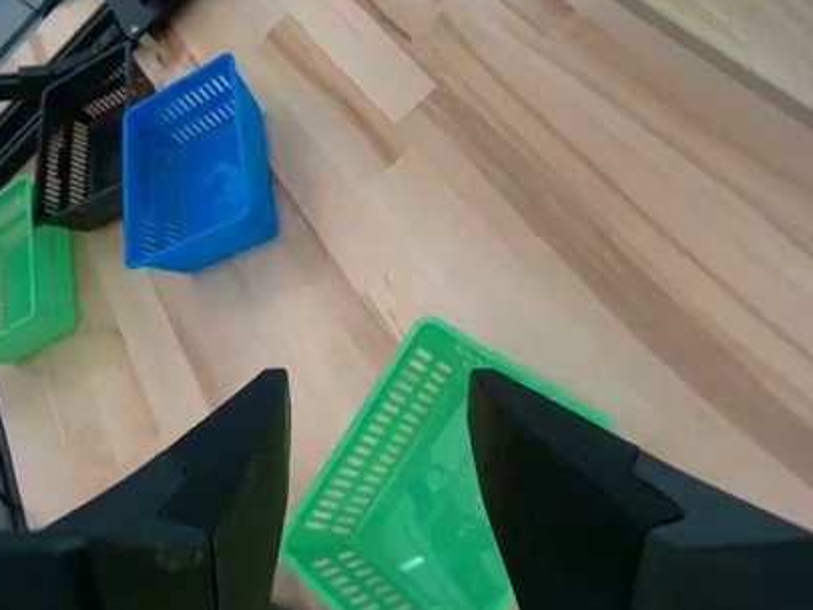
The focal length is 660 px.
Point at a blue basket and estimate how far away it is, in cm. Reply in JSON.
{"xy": [199, 205], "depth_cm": 54.6}
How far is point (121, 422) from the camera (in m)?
0.51
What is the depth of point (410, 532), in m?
0.38
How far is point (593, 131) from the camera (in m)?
0.40
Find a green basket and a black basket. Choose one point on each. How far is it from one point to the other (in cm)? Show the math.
Green basket: at (13, 293), depth ≈ 62.2 cm
Black basket: at (87, 99), depth ≈ 65.6 cm
Difference across the image ≈ 20.4 cm
Depth difference = 65.6 - 62.2 = 3.4 cm
Total distance = sqrt(difference across the image^2 + depth difference^2) = sqrt(20.4^2 + 3.4^2) = 20.7 cm
